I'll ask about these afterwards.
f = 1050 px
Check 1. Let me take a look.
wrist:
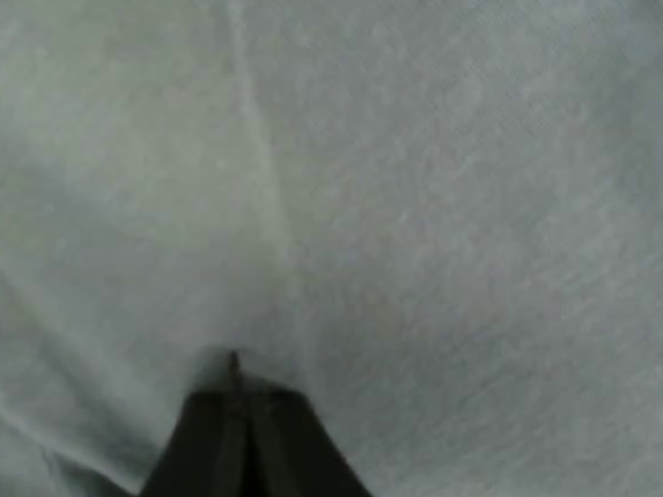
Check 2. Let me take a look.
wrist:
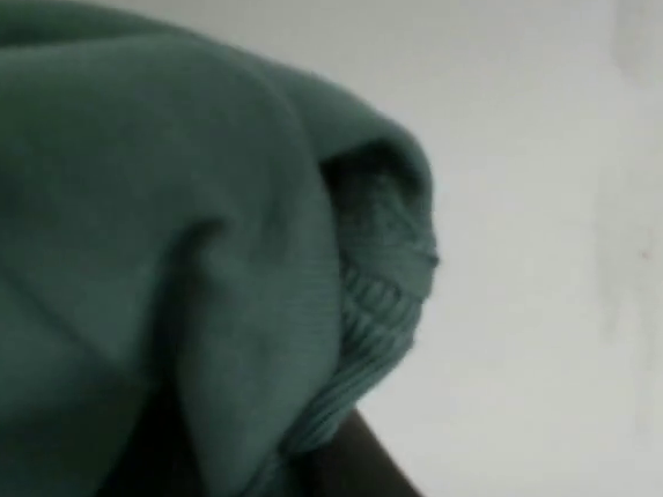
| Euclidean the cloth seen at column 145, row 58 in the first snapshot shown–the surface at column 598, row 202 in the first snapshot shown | 4.7 cm. |
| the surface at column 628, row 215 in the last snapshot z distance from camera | 11.7 cm. |
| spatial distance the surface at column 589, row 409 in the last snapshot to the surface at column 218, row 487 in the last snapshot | 5.0 cm. |
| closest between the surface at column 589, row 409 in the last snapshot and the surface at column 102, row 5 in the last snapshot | The surface at column 102, row 5 in the last snapshot. |
